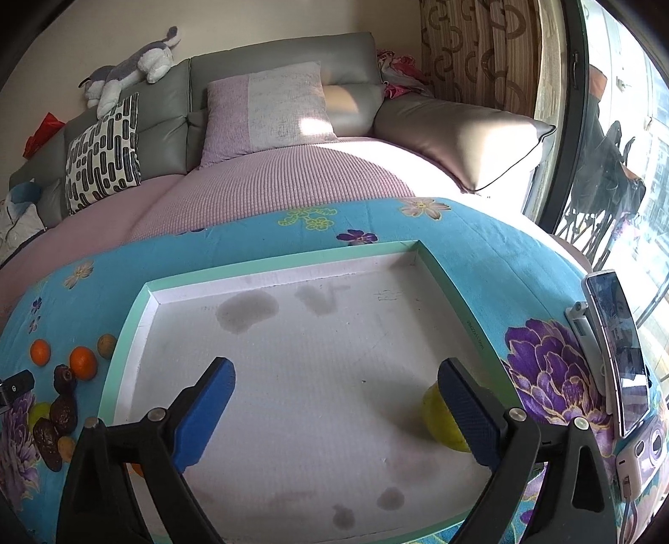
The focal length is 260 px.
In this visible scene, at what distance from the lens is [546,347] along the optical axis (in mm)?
170

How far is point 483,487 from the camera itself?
10.2 centimetres

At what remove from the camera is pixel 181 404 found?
68mm

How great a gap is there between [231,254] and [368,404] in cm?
23.5

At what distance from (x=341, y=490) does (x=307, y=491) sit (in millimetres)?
20

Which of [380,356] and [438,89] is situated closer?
[380,356]

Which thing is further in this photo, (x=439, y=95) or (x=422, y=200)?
(x=439, y=95)

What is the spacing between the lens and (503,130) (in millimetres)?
417

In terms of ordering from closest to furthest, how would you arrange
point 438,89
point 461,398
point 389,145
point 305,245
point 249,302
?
1. point 461,398
2. point 249,302
3. point 305,245
4. point 389,145
5. point 438,89

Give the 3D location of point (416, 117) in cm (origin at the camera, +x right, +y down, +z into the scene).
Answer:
(24.3, -46.6, 65.2)

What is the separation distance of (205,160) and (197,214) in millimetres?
354

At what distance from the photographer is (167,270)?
290 millimetres

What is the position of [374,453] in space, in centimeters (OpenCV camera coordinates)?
(2.5, 11.3, 13.3)

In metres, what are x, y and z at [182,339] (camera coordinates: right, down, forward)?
(-0.140, 0.060, 0.204)

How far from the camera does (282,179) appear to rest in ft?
1.548

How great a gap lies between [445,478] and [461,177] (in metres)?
0.530

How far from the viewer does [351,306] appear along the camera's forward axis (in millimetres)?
229

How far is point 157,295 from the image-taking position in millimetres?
232

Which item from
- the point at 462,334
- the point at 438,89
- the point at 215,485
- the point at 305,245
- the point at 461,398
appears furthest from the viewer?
the point at 438,89

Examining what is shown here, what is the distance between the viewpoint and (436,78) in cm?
97.2

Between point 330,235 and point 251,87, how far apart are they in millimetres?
682

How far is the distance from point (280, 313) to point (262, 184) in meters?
0.326
